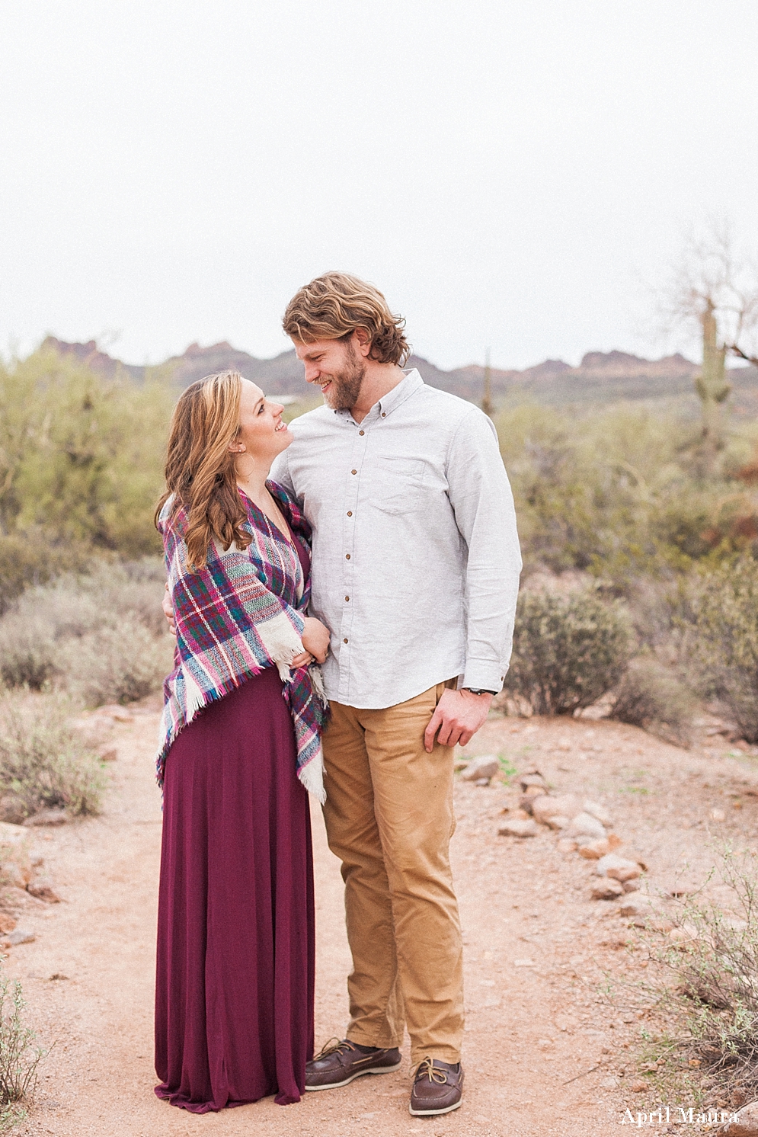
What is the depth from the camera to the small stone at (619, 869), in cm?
436.7
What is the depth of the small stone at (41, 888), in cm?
434.0
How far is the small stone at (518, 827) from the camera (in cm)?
507.8
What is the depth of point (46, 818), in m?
5.207
